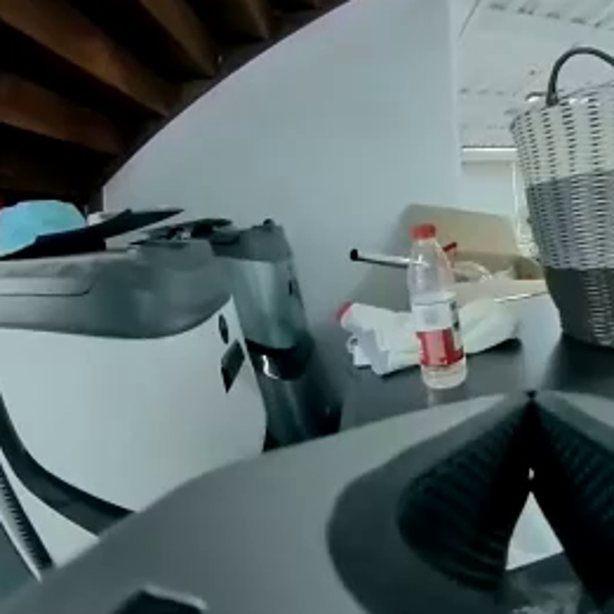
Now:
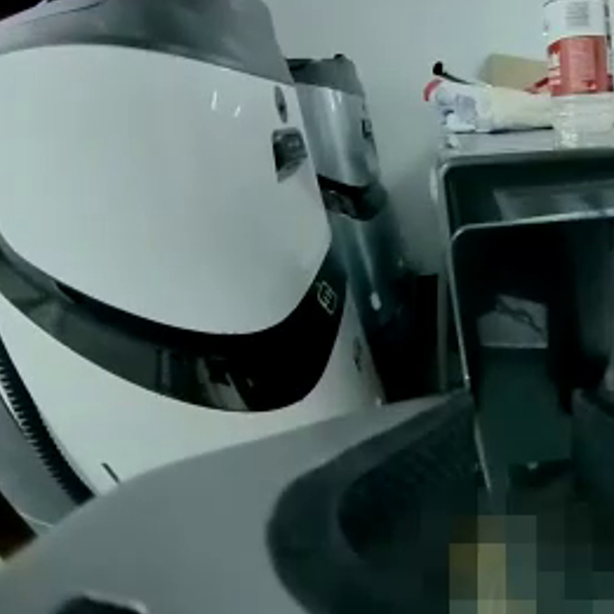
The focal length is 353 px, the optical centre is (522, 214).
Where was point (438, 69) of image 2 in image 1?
[354, 255]
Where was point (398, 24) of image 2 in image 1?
[325, 179]
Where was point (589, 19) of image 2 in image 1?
[438, 320]
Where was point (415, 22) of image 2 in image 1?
[340, 177]
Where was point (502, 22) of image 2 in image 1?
[420, 175]
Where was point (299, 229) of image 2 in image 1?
[244, 427]
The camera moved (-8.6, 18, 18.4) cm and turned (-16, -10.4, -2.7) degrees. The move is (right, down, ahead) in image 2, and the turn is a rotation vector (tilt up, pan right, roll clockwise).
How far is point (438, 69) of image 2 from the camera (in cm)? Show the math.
In image 1: (354, 255)
Lens distortion: too large to triangulate
Depth by eye: about 82.6 cm
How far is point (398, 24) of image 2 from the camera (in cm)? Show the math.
In image 1: (325, 179)
Lens distortion: too large to triangulate
Depth by eye: about 134.8 cm
